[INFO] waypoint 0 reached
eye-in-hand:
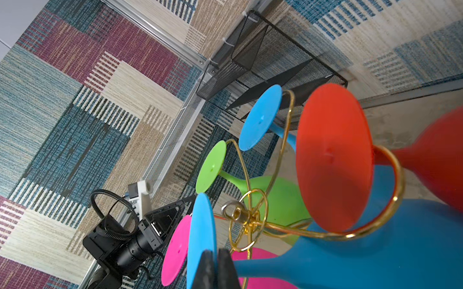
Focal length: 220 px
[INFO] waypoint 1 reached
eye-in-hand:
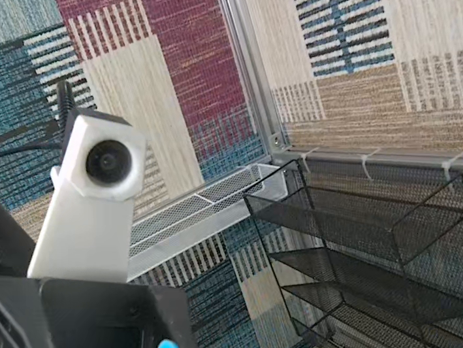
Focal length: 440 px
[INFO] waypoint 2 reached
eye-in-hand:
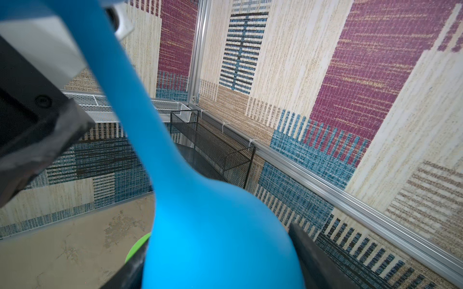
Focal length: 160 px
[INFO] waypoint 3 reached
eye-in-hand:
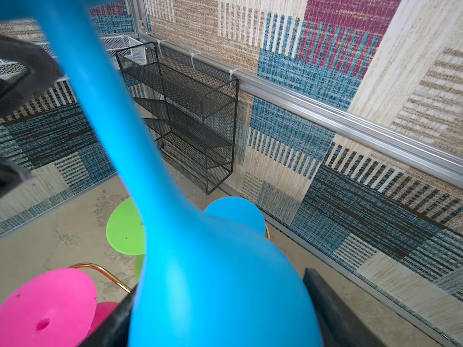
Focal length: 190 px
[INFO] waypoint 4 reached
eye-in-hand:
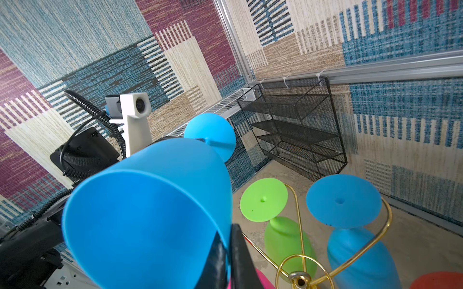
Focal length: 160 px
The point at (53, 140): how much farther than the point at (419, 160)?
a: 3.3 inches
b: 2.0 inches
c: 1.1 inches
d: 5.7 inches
d
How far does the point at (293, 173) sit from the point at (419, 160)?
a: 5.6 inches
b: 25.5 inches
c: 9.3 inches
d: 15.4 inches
d
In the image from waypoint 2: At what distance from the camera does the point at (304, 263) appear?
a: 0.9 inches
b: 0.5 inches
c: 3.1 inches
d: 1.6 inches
c
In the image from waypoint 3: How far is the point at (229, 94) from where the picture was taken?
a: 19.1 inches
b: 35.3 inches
a
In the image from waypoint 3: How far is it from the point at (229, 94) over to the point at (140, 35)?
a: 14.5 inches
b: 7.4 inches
a
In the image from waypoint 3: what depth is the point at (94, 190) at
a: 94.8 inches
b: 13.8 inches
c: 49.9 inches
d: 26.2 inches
d
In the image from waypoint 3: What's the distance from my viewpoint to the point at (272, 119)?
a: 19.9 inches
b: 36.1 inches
a
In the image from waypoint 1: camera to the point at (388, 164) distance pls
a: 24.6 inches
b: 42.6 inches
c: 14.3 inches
a
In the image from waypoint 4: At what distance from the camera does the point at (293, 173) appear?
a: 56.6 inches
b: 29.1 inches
b
